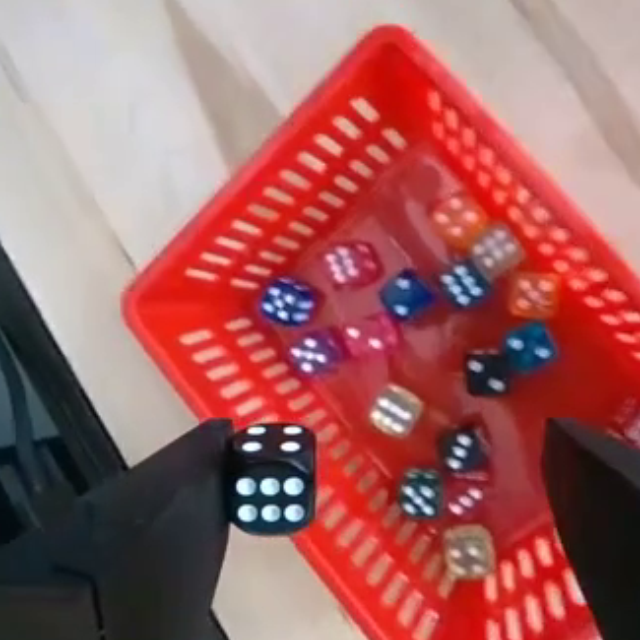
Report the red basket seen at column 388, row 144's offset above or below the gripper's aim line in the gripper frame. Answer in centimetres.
3.9 centimetres up
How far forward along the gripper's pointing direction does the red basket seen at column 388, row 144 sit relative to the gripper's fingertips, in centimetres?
11.7 centimetres
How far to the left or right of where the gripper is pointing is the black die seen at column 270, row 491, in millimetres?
21 millimetres left
